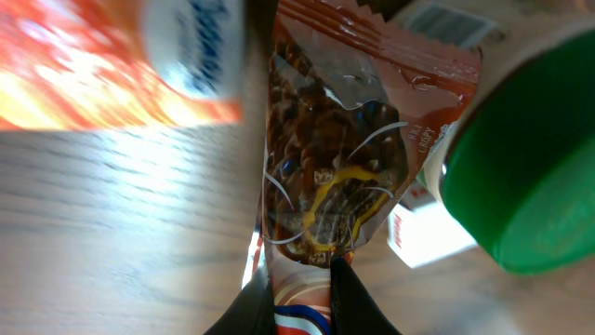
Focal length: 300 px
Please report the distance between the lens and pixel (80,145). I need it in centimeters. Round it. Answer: 11 cm.
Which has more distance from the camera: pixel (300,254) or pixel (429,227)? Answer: Pixel (429,227).
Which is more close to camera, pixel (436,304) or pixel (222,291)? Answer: Pixel (222,291).
